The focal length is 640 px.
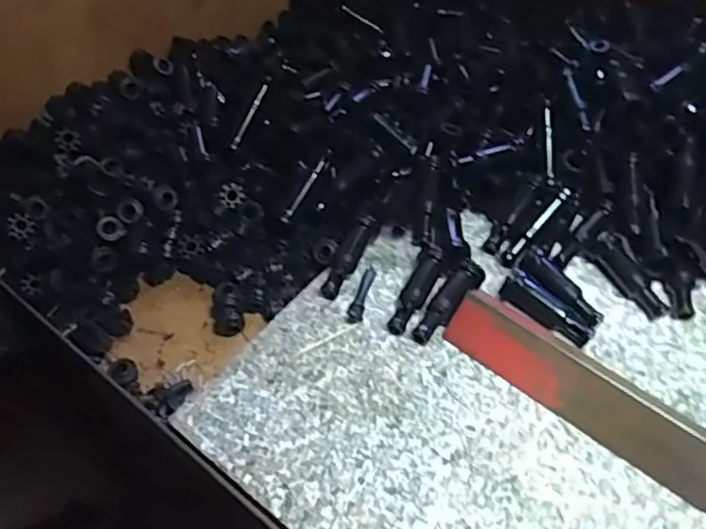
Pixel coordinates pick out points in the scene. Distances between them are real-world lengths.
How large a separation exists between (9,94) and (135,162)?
0.102 metres

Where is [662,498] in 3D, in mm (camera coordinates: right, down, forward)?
(176, 133, 366)

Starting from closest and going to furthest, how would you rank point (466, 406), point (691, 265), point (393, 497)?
point (393, 497)
point (466, 406)
point (691, 265)

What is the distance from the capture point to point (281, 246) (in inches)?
19.34

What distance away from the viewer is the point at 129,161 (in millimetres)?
486

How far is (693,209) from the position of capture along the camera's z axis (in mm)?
446

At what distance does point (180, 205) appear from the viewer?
18.94 inches

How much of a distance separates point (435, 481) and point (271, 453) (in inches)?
3.79

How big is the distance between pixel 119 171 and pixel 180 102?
0.082m

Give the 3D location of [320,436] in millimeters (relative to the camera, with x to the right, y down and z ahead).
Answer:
(-20, 103, 384)

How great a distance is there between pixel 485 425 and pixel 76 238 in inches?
12.46

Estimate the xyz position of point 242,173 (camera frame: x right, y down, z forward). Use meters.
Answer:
(-0.087, -0.071, 0.500)

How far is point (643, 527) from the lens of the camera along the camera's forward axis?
0.356 meters

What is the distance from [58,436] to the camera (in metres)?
1.186

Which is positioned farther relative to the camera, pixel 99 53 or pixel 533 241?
pixel 99 53

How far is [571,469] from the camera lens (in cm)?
37.5

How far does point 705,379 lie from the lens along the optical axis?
0.417 metres

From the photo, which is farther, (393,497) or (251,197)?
(251,197)

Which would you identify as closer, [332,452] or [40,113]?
[332,452]

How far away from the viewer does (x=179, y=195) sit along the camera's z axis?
48.1cm

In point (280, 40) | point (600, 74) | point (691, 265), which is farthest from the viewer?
point (280, 40)

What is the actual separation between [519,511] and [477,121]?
0.987 feet

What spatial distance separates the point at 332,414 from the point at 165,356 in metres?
0.132
